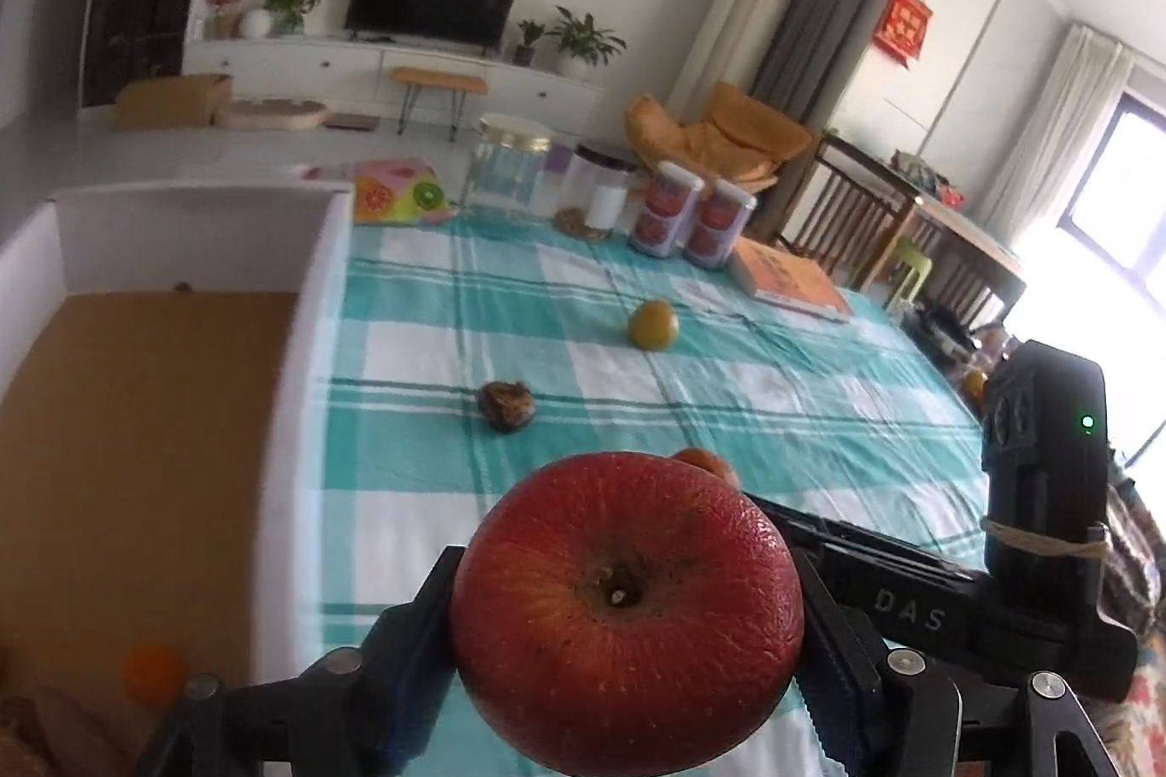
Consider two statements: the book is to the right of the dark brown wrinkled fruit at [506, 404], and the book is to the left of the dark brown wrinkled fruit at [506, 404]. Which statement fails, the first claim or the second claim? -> the second claim
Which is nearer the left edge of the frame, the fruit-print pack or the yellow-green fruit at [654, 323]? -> the fruit-print pack
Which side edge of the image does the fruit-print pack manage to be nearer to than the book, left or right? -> left
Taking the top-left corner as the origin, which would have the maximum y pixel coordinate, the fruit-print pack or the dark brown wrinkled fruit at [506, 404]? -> the dark brown wrinkled fruit
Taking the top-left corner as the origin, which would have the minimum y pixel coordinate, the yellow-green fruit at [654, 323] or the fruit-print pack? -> the fruit-print pack
